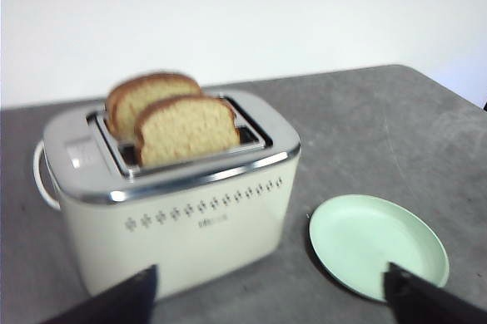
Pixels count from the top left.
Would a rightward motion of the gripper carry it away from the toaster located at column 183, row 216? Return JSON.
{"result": true}
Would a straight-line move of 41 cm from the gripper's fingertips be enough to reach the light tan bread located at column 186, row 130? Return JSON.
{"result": true}
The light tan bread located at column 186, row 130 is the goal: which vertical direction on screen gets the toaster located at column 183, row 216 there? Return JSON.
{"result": "up"}
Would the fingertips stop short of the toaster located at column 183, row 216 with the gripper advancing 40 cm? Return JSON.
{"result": false}
